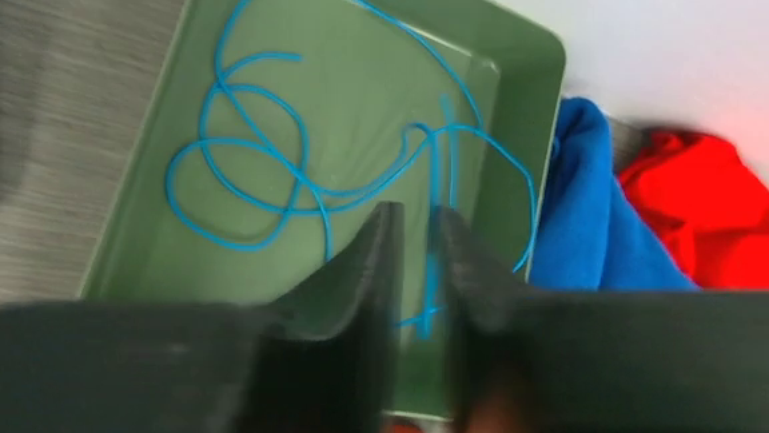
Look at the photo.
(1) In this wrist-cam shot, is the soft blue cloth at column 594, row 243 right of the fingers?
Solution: Yes.
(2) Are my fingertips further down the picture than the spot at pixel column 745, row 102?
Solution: Yes.
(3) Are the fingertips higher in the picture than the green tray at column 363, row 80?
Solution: No.
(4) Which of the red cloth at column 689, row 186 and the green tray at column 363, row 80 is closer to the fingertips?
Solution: The green tray.
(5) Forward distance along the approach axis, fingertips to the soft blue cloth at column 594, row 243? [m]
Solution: About 0.057 meters.
